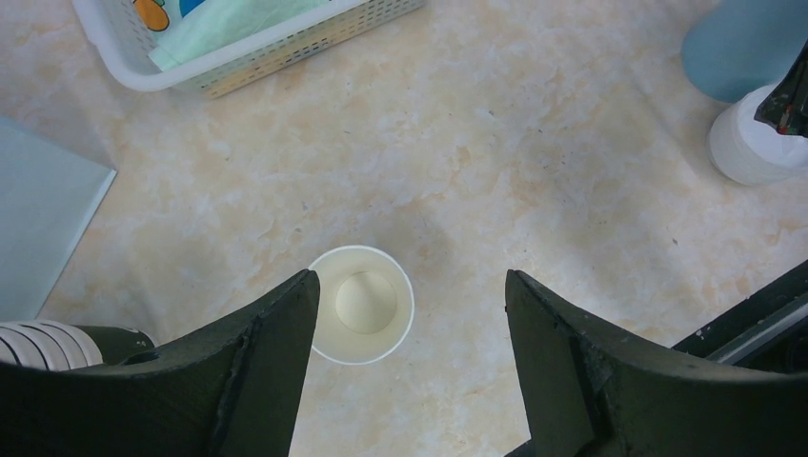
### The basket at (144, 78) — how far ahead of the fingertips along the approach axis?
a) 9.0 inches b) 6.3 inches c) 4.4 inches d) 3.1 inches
a) 9.0 inches

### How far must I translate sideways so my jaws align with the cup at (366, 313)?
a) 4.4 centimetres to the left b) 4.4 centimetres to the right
a) 4.4 centimetres to the left

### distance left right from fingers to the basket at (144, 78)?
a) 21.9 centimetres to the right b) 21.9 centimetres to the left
b) 21.9 centimetres to the left

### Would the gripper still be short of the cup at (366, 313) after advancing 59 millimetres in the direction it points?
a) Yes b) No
a) Yes

